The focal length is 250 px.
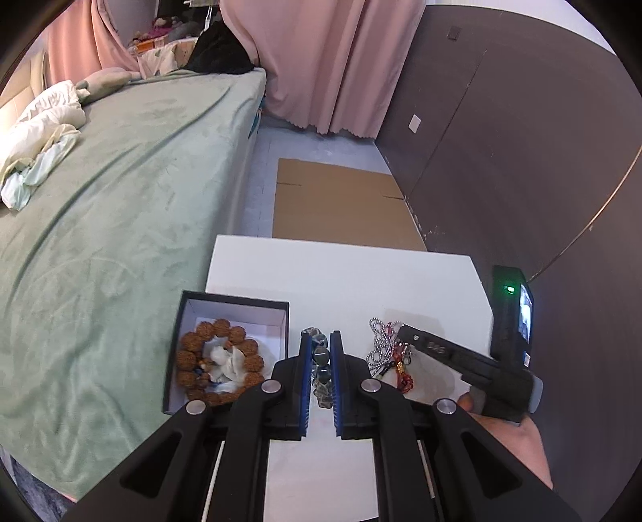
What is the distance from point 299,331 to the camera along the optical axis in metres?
0.280

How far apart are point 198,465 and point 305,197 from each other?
3.742 feet

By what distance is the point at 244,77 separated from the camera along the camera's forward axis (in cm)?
86.2

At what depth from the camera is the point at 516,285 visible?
0.144m

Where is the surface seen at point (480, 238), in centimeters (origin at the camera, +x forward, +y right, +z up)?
(77.1, 58.4, 12.9)

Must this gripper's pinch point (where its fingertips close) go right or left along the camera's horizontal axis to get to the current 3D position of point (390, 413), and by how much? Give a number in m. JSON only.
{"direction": "right", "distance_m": 0.020}

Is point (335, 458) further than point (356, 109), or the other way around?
point (356, 109)

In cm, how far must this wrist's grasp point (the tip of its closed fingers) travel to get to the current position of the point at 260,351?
14.4

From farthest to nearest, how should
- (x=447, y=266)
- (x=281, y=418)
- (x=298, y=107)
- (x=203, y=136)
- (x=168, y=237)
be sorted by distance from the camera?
(x=298, y=107), (x=203, y=136), (x=447, y=266), (x=168, y=237), (x=281, y=418)

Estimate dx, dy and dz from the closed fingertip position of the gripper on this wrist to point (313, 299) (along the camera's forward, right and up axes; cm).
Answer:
(17.7, -1.0, 0.2)

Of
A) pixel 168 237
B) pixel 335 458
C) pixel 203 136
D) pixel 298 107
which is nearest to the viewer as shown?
pixel 335 458

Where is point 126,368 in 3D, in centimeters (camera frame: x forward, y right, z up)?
(20.1, -22.4, -10.9)

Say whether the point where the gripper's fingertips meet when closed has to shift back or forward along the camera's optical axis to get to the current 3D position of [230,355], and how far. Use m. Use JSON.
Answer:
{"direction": "forward", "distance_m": 0.092}

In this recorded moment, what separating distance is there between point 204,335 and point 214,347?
0.019 m

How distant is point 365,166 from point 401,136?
0.971 ft

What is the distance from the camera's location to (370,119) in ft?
4.486

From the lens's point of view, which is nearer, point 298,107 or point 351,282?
point 351,282

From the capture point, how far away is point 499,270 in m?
0.163

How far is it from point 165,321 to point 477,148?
3.512 feet

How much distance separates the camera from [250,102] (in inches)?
27.37

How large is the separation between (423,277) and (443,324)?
82 millimetres

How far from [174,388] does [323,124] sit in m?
1.632

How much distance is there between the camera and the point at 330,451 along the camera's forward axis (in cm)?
20.9

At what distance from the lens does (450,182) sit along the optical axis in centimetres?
91.3

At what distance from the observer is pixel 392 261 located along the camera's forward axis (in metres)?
0.370

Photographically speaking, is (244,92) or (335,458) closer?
(335,458)

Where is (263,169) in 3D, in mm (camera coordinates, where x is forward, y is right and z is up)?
(1177, -303, 537)
